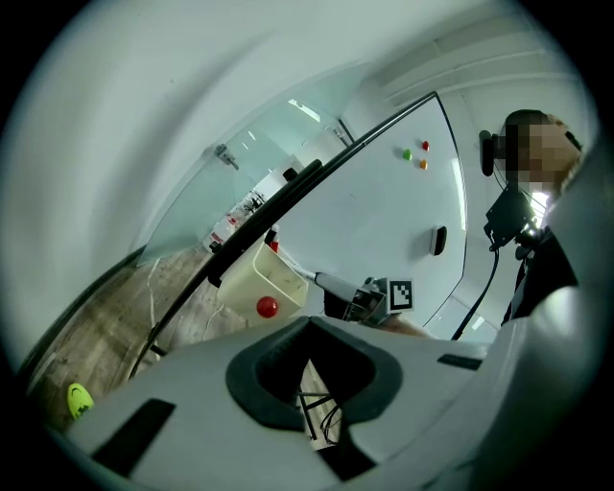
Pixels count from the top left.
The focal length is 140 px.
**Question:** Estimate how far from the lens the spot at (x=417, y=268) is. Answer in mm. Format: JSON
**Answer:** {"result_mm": 460}

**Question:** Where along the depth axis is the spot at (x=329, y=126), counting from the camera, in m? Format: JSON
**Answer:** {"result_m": 1.469}

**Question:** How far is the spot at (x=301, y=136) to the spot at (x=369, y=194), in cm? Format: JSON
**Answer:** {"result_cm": 139.2}

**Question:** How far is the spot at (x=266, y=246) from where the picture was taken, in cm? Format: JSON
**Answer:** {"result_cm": 22.9}

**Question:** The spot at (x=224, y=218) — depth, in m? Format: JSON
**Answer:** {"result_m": 1.611}

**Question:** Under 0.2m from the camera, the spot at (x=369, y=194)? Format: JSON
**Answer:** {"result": false}

